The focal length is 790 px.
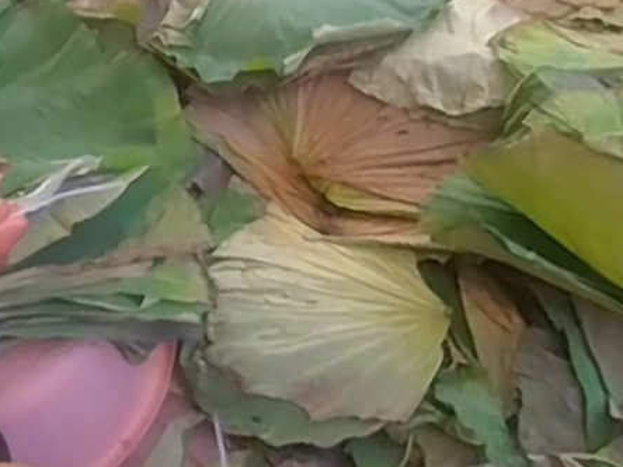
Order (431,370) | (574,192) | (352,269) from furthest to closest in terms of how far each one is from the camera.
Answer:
(352,269), (431,370), (574,192)

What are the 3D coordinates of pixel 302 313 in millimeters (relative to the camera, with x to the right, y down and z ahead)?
(-15, 98, 1017)

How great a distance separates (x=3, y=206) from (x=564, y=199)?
55.3 cm

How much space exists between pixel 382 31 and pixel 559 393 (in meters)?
0.533

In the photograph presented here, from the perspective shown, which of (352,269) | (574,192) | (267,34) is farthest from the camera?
(267,34)

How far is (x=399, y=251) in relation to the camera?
107.8cm

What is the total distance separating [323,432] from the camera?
3.182 ft

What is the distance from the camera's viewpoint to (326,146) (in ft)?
3.816

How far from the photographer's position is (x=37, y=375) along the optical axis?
2.794 ft

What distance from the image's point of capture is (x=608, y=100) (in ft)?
3.292

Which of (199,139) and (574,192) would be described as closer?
(574,192)

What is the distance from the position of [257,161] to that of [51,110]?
1.178 feet

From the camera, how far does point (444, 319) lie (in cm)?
100.8

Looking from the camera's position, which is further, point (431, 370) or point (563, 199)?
point (431, 370)

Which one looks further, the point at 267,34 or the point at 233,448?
the point at 267,34

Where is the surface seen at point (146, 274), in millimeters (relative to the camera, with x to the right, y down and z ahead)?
(-184, 45, 871)

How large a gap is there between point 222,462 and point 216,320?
16.9 centimetres

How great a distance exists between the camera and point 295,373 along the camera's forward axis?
3.215 ft

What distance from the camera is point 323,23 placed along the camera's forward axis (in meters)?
1.187

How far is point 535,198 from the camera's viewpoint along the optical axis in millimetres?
847

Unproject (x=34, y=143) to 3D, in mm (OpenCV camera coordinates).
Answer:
(-450, -144, 1234)

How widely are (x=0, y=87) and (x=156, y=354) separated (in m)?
0.614

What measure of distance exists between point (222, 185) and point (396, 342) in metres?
0.380
